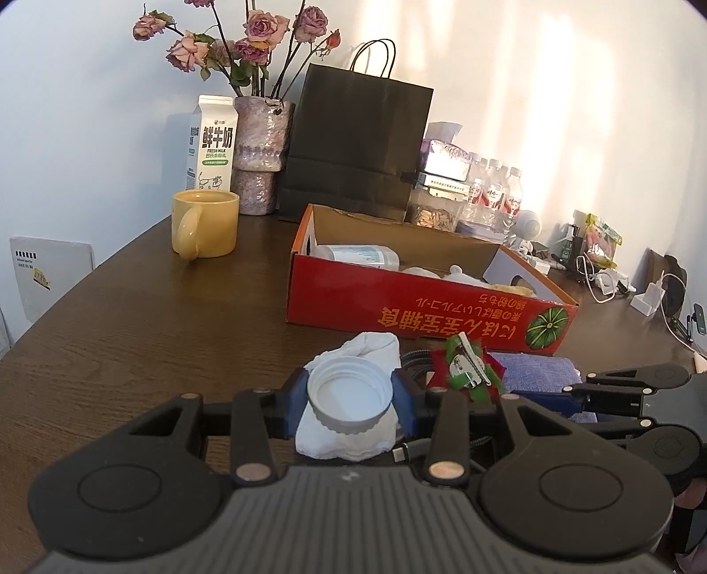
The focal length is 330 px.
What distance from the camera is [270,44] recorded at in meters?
0.428

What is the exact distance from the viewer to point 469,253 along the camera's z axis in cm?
53.1

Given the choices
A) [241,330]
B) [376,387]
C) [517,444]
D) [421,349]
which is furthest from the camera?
[421,349]

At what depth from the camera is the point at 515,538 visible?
0.038 metres

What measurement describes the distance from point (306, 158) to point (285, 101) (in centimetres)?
12.5

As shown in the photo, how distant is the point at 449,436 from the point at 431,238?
47.2 centimetres

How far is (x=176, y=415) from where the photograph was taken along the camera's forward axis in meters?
0.081

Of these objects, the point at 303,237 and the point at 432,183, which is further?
the point at 432,183

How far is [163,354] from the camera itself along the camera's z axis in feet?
0.771

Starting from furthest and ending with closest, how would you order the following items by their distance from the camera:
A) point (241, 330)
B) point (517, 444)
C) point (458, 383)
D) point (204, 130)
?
point (204, 130) > point (241, 330) > point (458, 383) > point (517, 444)

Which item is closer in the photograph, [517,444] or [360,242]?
[517,444]

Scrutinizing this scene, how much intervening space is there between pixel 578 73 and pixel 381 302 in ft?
3.170

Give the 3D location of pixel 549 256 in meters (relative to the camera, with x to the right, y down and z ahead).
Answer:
(0.573, -0.111, 0.832)

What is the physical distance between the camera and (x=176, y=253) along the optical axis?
409mm

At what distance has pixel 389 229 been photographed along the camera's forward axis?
0.506 metres

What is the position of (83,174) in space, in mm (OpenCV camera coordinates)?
(-728, -325, 628)

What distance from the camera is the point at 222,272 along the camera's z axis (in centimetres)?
38.7

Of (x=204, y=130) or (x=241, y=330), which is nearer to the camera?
(x=241, y=330)

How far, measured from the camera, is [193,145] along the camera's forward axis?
51.4 centimetres

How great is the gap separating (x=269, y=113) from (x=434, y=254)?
0.403 metres

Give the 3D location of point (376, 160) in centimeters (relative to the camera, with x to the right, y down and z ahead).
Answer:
(4.9, -26.6, 61.6)

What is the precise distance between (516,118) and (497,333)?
673mm

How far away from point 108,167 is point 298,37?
58.4 cm
